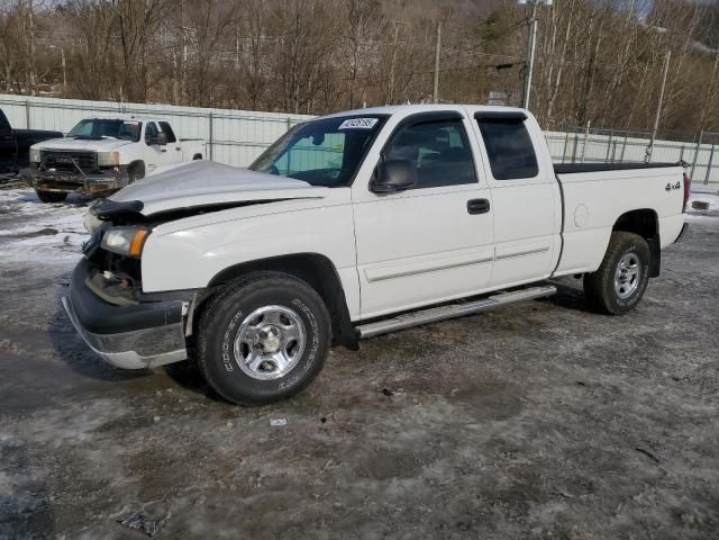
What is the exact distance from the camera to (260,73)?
31.8 meters

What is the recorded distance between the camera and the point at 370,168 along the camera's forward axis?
12.7 ft

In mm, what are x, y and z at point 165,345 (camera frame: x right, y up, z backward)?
(-1079, -422, -3256)

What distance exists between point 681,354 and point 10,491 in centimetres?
468

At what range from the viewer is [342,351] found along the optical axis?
465cm

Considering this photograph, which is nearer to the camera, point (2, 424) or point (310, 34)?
point (2, 424)

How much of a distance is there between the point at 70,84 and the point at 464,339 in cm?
2962

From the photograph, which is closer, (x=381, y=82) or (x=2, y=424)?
(x=2, y=424)

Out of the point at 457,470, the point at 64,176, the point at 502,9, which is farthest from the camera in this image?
the point at 502,9

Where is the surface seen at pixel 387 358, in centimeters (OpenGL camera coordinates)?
(21, -68, -450)

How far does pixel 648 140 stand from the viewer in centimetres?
2755

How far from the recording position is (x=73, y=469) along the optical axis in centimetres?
293

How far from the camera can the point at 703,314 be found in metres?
5.86

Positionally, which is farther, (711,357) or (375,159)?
(711,357)

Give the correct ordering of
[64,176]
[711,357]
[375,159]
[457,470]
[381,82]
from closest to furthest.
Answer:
[457,470] → [375,159] → [711,357] → [64,176] → [381,82]

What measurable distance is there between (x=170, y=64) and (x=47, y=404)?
96.4ft

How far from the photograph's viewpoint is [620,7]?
134ft

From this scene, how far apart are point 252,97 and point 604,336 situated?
29.7 meters

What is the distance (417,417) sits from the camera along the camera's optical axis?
3.54m

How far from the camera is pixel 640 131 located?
27719mm

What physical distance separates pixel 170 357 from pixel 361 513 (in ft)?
4.63

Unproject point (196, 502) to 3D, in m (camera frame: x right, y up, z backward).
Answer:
(-0.75, -1.07, -2.69)

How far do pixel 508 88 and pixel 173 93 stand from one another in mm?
22882
